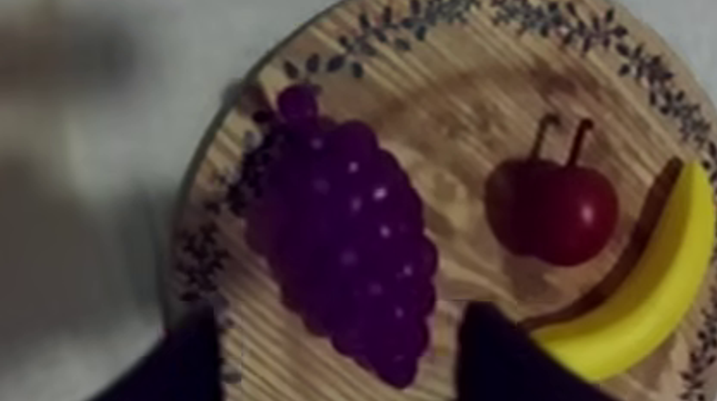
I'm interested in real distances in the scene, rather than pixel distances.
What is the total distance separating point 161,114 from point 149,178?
29 millimetres

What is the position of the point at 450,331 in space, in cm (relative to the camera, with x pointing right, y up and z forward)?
(4.5, -6.4, 31.9)

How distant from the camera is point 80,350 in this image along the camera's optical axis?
0.277 metres

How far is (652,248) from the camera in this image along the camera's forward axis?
0.332 metres

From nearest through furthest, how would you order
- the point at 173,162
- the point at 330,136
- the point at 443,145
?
the point at 330,136 → the point at 173,162 → the point at 443,145

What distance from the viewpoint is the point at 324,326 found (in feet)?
0.912

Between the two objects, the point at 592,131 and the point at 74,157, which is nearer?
the point at 74,157

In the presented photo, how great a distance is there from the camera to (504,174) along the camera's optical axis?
1.059ft

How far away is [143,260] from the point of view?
28.3cm

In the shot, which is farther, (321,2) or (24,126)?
(321,2)

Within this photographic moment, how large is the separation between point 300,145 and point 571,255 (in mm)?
132

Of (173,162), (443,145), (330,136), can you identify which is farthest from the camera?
(443,145)

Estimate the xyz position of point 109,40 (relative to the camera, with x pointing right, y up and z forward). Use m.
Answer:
(-0.109, 0.071, 0.274)

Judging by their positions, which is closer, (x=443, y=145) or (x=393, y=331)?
(x=393, y=331)

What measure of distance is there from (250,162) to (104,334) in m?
0.102

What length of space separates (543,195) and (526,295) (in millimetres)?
63

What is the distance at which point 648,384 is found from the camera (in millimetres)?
350

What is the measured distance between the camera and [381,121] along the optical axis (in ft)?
0.992

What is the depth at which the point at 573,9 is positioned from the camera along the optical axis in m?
0.319

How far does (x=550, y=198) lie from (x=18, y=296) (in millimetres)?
242

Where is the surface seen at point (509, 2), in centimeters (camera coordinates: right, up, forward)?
(7.4, 9.6, 31.0)

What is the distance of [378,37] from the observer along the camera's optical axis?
0.968 ft

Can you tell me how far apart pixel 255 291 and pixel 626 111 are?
21.3 cm
